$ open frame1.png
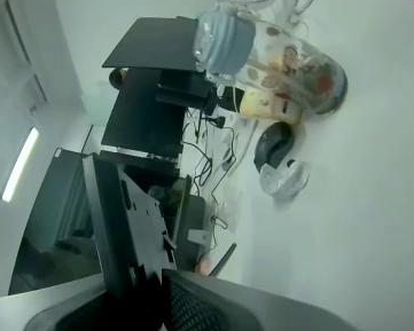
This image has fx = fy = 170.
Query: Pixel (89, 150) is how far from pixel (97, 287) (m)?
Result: Approximately 3.38 m.
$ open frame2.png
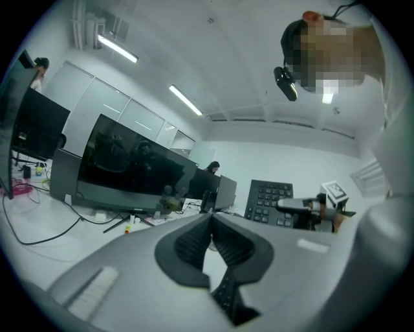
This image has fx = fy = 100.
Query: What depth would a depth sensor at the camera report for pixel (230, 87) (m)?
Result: Close to 2.28 m.
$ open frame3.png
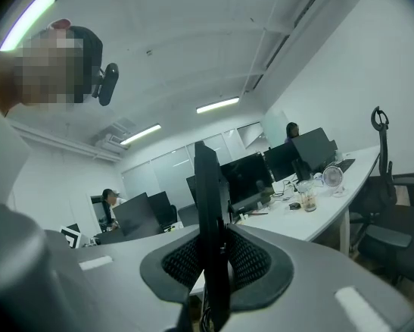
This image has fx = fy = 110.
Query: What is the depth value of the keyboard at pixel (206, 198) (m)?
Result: Looks like 0.08 m.
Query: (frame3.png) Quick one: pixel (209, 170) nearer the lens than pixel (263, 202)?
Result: yes
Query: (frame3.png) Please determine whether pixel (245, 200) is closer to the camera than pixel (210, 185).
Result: no
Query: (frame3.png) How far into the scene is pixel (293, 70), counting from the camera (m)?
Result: Depth: 1.72 m.
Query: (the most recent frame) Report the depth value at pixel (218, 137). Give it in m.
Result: Its depth is about 3.48 m.
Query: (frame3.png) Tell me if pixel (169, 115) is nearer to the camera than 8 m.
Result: yes
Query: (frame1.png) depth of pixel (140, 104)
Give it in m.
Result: Its depth is about 0.82 m.
